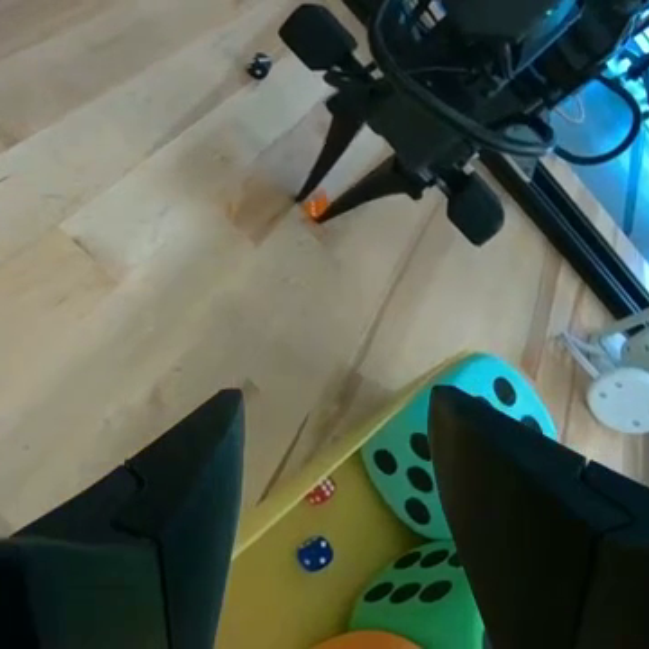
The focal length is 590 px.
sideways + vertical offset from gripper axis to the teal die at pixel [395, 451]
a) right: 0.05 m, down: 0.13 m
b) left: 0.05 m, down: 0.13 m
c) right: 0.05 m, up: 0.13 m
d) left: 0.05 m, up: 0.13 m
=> a
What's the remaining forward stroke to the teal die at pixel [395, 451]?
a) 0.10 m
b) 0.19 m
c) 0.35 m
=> b
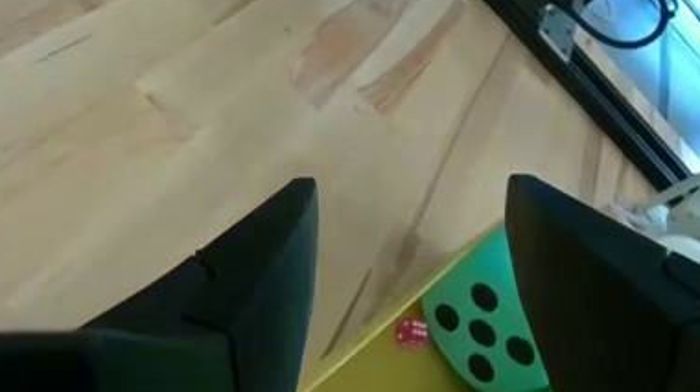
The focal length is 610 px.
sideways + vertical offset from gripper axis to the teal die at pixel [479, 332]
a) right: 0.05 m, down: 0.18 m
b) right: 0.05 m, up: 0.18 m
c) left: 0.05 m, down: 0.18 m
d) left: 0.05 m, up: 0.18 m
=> a
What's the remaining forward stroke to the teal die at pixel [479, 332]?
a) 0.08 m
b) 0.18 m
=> b
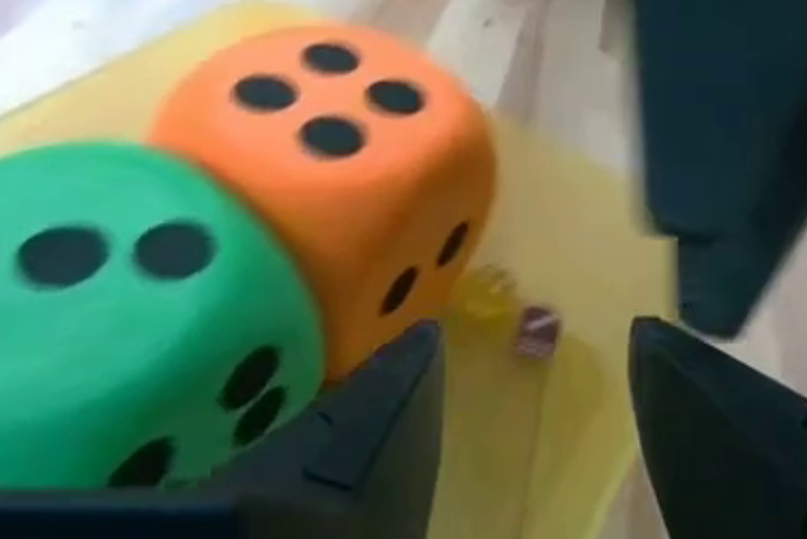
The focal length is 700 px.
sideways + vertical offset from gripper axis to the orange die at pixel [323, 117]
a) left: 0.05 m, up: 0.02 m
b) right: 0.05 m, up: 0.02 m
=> a
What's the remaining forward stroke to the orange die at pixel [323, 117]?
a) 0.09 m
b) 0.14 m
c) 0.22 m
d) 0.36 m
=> a
